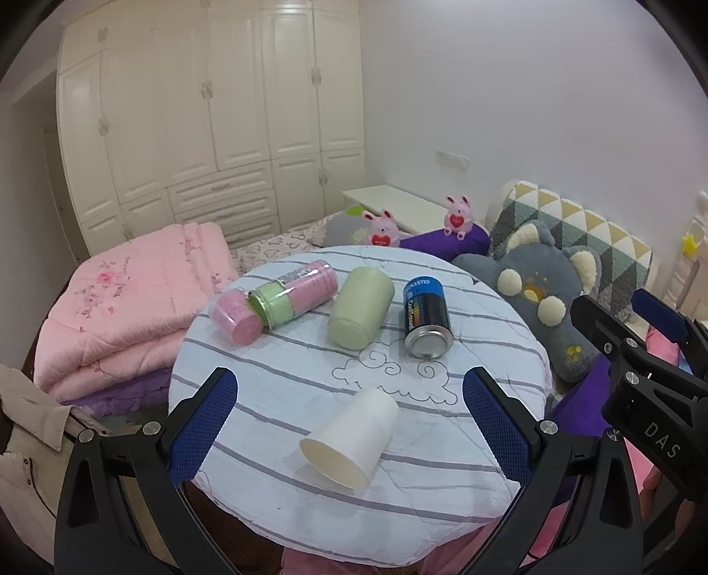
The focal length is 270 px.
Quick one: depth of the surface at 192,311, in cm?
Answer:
Roughly 75.2 centimetres from the viewpoint.
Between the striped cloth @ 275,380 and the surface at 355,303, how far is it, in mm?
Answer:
Somewhere around 144 millimetres.
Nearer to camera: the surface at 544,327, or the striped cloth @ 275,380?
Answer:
The striped cloth @ 275,380 is nearer.
